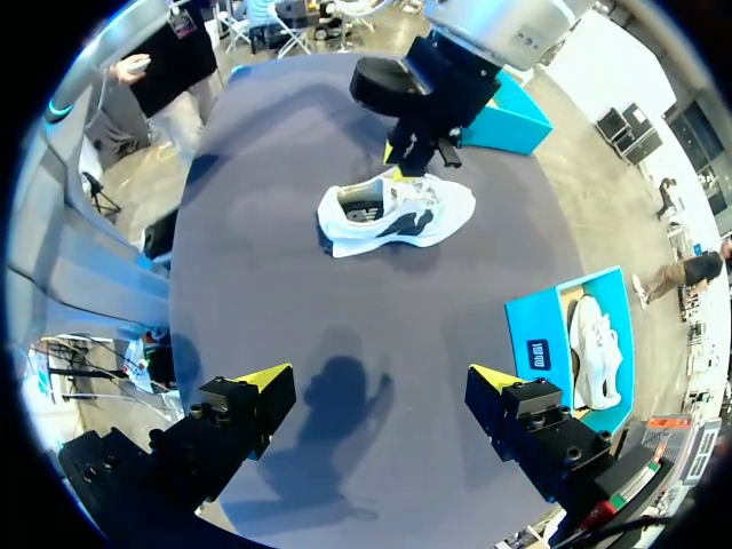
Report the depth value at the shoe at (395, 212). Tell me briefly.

Around 330 mm.

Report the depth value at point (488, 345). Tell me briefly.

Around 403 mm.

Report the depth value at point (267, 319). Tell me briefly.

Around 356 mm.

